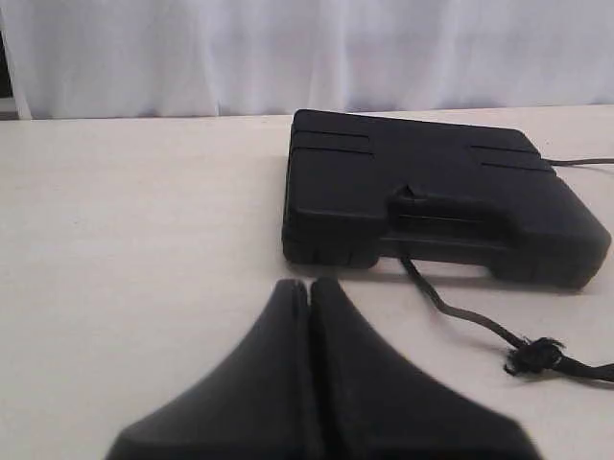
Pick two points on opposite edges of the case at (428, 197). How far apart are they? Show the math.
Real span ≈ 25.7 cm
Edge pixels: (286, 185), (590, 212)
Span in pixels = sqrt((590 - 286)^2 + (212 - 185)^2) = 305 px
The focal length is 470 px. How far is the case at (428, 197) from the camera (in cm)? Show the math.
Distance from the camera = focal length * real span / span in pixels = 470 * 25.7 / 305 = 39.6 cm
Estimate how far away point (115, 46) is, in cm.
57.7
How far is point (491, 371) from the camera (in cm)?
33.0
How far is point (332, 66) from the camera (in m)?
0.66
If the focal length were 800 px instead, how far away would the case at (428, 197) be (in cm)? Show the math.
Distance from the camera = focal length * real span / span in pixels = 800 * 25.7 / 305 = 67.4 cm
